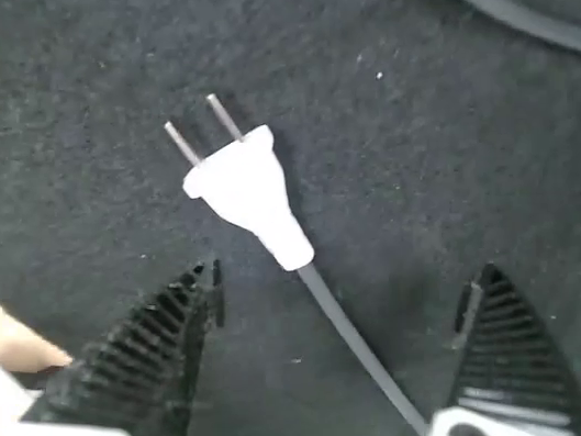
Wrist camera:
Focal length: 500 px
Depth-wise, which is further back, pixel (268, 225) or the black cloth near (45, 48)?
Answer:
pixel (268, 225)
Let me know the depth of the white two-prong plug near (239, 186). Measure in centimeters. Roughly is fine. Don't use digits.
Answer:
thirteen centimetres
does pixel (557, 172) sit further than 10 centimetres away from the lens
Answer:
yes
Find which of pixel (228, 315) and pixel (485, 49) lies farther from the camera.
Answer:
pixel (228, 315)
For this image, determine the depth of pixel (382, 11). Measure in centimeters. Roughly is fine. Don't use digits.
Answer:
eleven centimetres
Check whether the distance from the camera to pixel (92, 187) exceeds 5.8 centimetres.
Answer:
yes
Estimate the camera's range to pixel (97, 237). Measure in centimeters. Roughly is fine. Don't use digits.
Answer:
fourteen centimetres
Estimate the distance that separates pixel (97, 237) and the white two-prong plug near (239, 186). Measure in centimeters. Roughly is fine. Don't use digits.
Answer:
five centimetres
